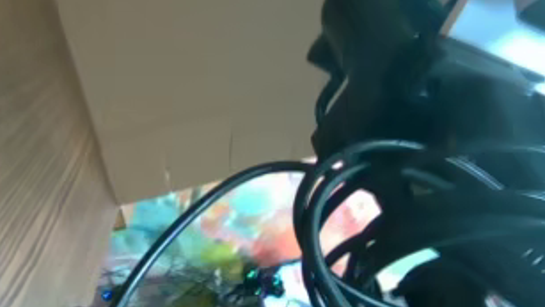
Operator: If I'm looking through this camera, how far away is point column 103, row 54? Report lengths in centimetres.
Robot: 92.3 cm
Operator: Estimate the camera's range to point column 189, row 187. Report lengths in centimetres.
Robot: 103.0 cm
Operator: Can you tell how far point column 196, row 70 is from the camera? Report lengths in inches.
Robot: 37.5 in
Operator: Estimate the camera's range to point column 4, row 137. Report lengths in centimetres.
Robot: 57.7 cm
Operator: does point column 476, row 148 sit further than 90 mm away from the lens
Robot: yes
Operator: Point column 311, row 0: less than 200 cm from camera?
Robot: yes
